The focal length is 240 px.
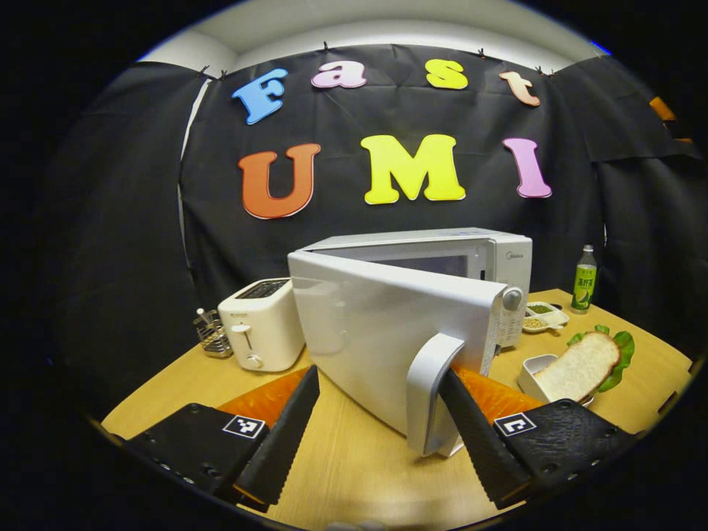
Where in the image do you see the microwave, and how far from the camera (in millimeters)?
[464, 254], 341 millimeters

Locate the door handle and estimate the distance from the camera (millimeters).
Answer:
[428, 390], 117 millimeters

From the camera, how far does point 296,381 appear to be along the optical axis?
11.9 cm

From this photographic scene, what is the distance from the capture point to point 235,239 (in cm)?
74.0

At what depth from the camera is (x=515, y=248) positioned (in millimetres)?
301

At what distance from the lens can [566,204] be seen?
61.7 cm

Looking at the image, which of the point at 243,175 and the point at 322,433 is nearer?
the point at 322,433

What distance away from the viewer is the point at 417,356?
132mm

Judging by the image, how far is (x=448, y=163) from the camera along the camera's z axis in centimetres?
69.4

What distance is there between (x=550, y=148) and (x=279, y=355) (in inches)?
45.88

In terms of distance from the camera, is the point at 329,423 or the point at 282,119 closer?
the point at 329,423

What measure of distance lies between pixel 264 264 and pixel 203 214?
327 millimetres

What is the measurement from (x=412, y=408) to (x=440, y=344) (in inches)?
2.38

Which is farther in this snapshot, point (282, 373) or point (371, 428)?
point (282, 373)

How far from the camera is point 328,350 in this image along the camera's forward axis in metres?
0.30

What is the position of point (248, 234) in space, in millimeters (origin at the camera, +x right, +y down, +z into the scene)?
(-359, -117, 740)

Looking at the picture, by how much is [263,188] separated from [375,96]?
55.9 centimetres

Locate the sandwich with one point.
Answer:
(578,366)

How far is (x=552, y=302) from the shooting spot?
0.49 metres

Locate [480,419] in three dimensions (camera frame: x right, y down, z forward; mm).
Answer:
(50, 74, 68)
